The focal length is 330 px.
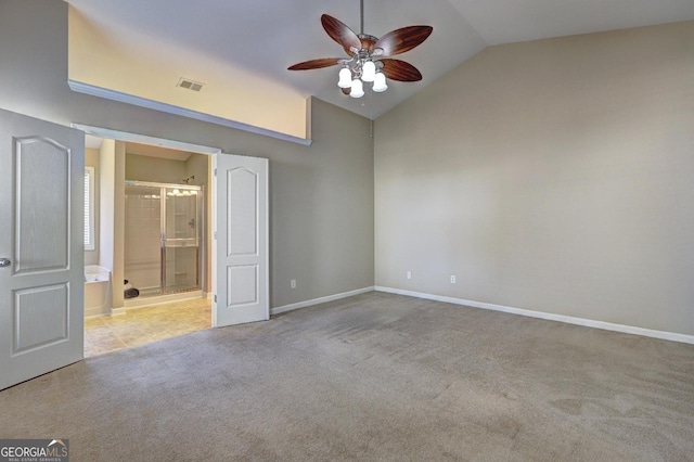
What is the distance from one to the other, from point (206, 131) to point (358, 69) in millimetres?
2176

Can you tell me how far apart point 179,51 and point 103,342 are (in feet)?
11.1

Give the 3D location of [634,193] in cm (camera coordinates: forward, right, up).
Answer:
(389, 338, 44)

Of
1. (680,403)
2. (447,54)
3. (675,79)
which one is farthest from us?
(447,54)

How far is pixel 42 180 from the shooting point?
286 cm

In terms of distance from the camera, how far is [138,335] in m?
3.94

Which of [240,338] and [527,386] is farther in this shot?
[240,338]

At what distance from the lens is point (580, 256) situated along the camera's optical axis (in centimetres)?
428

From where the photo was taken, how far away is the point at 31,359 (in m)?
2.77

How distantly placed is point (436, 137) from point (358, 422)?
15.4ft

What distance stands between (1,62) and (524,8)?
518cm

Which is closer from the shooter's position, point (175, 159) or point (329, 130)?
point (329, 130)

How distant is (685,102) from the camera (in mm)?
3621

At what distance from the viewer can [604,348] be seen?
11.4 feet

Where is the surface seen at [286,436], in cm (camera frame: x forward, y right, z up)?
(201, -37, -125)

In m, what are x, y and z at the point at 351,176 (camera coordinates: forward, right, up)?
(6.02, 0.09, 0.99)

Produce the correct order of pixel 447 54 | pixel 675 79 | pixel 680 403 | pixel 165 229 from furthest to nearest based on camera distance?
pixel 165 229
pixel 447 54
pixel 675 79
pixel 680 403

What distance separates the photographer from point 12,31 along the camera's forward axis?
281cm

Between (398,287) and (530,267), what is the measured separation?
228cm

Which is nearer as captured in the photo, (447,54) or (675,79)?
(675,79)

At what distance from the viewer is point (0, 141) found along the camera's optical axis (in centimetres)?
259

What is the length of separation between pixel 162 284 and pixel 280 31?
4.67m

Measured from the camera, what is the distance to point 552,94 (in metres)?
4.45
